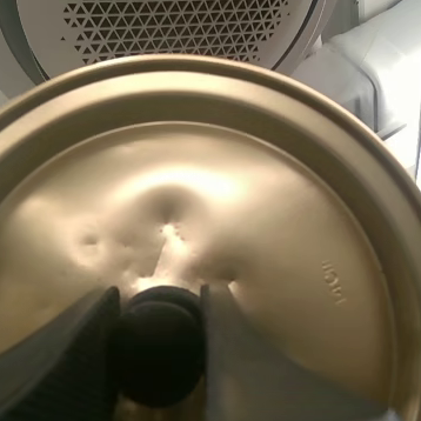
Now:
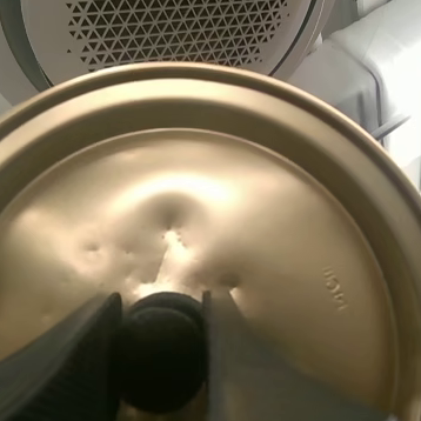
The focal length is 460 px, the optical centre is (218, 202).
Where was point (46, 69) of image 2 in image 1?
[39, 58]
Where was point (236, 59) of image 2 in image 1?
[234, 56]
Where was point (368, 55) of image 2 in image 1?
[367, 61]
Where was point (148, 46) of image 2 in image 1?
[145, 38]
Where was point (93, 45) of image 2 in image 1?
[88, 34]
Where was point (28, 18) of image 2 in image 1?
[22, 2]
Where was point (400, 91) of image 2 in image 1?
[397, 98]
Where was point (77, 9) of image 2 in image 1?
out of view
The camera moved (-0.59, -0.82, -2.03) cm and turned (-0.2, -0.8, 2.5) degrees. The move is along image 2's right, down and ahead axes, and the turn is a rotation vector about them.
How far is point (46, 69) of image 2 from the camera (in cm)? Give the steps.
Match in image 1: (39, 58)
Lens distortion: small
Corrected for the turn = (39, 58) rotated by (0.2, 0.8, -2.5) degrees = (40, 65)
Shift in x = 40 - 46 = -6 px, too small to triangulate
Depth ≈ 100.7 cm
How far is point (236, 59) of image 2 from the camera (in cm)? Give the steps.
Match in image 1: (234, 56)
Lens distortion: small
Corrected for the turn = (234, 56) rotated by (0.2, 0.8, -2.5) degrees = (234, 53)
Shift in y = 53 - 59 = -6 px, too small to triangulate
Depth ≈ 124.1 cm
